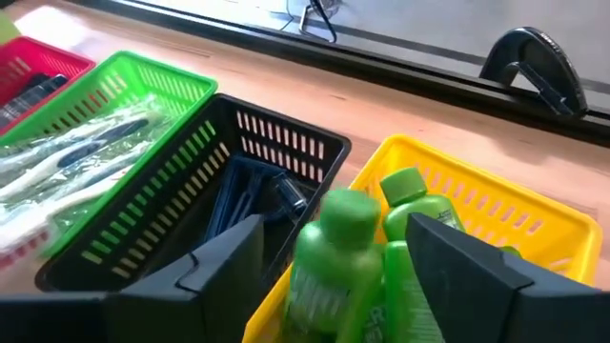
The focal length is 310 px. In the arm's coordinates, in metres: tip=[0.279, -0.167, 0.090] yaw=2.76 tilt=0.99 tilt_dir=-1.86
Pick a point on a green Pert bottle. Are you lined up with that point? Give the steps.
Green Pert bottle: pixel (337, 265)
Going straight down, the gripper lands at: (344, 246)
Error right in the image ≈ -0.003 m
Error up in the image ≈ -0.007 m
Image right, in the arm's axes = (cos(yaw), sin(yaw)) = (cos(2.76), sin(2.76)) = (-0.928, 0.372)
Image up, in the arm's axes = (-sin(yaw), cos(yaw)) = (-0.372, -0.928)
Move = error right × image right + error up × image up = -0.003 × (-0.928, 0.372) + (-0.007) × (-0.372, -0.928) = (0.005, 0.005) m
Target = tip + move = (0.279, -0.167) + (0.005, 0.005) = (0.284, -0.162) m
Length of the move = √(0.005² + 0.005²) = 0.007 m
Lined up (within 0.02 m)? 0.007 < 0.02, so yes
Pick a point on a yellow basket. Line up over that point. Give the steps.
Yellow basket: pixel (509, 215)
Going straight down, the gripper lands at: (344, 246)
Error right in the image ≈ 0.087 m
Error up in the image ≈ 0.026 m
Image right, in the arm's axes = (cos(yaw), sin(yaw)) = (cos(2.76), sin(2.76)) = (-0.928, 0.372)
Image up, in the arm's axes = (-sin(yaw), cos(yaw)) = (-0.372, -0.928)
Move = error right × image right + error up × image up = 0.087 × (-0.928, 0.372) + 0.026 × (-0.372, -0.928) = (-0.090, 0.008) m
Target = tip + move = (0.279, -0.167) + (-0.090, 0.008) = (0.189, -0.159) m
Length of the move = √((-0.090)² + 0.008²) = 0.090 m
Lined up before moving (within 0.02 m)? 0.090 ≥ 0.02, so no
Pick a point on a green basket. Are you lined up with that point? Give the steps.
Green basket: pixel (130, 77)
Going straight down, the gripper lands at: (344, 246)
Error right in the image ≈ -0.178 m
Error up in the image ≈ 0.176 m
Image right, in the arm's axes = (cos(yaw), sin(yaw)) = (cos(2.76), sin(2.76)) = (-0.928, 0.372)
Image up, in the arm's axes = (-sin(yaw), cos(yaw)) = (-0.372, -0.928)
Move = error right × image right + error up × image up = -0.178 × (-0.928, 0.372) + 0.176 × (-0.372, -0.928) = (0.100, -0.230) m
Target = tip + move = (0.279, -0.167) + (0.100, -0.230) = (0.379, -0.397) m
Length of the move = √(0.100² + (-0.230)²) = 0.251 m
Lined up (within 0.02 m)? 0.251 ≥ 0.02, so no
